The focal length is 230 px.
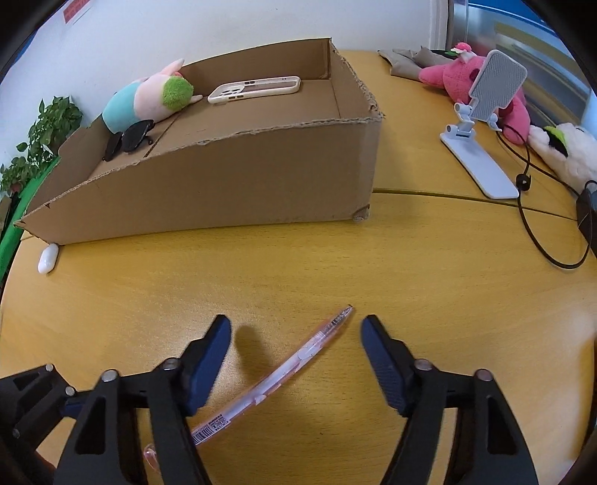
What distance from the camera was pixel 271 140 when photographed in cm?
9.2

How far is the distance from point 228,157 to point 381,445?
0.168 metres

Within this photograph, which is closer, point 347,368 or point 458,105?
point 347,368

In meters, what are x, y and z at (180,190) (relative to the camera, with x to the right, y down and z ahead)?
(-0.068, -0.040, 0.119)

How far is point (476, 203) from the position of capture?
0.156m

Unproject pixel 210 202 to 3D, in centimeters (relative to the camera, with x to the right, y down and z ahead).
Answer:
(-5.4, -3.4, 13.3)

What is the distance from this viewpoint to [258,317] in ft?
0.426

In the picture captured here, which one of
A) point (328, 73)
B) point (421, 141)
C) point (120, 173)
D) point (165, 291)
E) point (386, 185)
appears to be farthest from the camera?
point (328, 73)

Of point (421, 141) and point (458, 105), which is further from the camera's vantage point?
point (421, 141)

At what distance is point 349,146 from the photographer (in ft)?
0.311

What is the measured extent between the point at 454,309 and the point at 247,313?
13.0 cm

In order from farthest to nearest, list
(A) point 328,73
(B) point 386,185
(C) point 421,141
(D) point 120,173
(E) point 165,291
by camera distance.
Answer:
(A) point 328,73
(C) point 421,141
(B) point 386,185
(E) point 165,291
(D) point 120,173

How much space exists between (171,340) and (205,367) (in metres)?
0.067

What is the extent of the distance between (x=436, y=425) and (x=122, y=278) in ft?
0.724

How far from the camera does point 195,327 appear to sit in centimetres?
12.9

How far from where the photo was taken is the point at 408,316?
12.0 cm

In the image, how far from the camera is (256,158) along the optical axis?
102 mm

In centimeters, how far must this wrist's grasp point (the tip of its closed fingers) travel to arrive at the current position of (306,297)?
1.5

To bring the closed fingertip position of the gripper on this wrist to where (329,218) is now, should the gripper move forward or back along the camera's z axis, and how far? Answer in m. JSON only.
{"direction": "forward", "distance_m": 0.021}

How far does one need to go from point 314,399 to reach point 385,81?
0.501 m

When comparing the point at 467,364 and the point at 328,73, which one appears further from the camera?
the point at 328,73

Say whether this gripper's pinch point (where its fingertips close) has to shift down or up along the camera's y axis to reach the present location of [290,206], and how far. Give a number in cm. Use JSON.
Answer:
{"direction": "up", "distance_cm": 6.8}

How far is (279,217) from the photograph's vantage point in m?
0.150

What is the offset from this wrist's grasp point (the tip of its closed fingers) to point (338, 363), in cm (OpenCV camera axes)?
(2.2, 2.0, -1.7)

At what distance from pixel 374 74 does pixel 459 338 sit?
50.9cm

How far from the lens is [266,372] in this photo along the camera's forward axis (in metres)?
0.113

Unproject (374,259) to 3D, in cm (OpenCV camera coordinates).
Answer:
(5.0, 0.1, 14.1)
